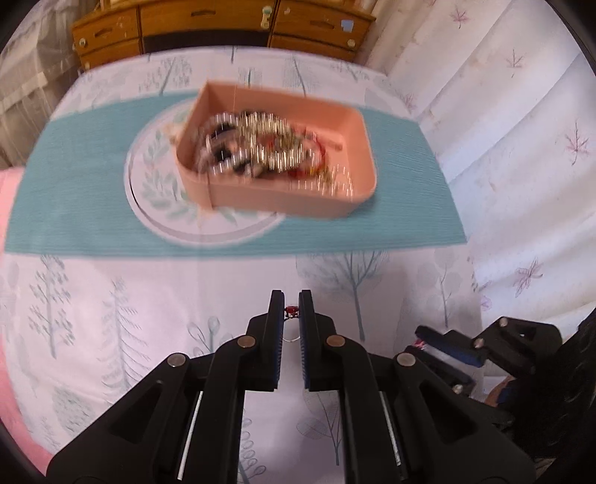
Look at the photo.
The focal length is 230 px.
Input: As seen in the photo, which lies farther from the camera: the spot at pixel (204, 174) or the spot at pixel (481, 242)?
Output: the spot at pixel (481, 242)
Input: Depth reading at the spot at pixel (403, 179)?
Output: about 271 millimetres
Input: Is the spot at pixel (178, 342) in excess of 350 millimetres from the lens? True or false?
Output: false
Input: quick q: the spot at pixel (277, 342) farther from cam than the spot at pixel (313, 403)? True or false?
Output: false
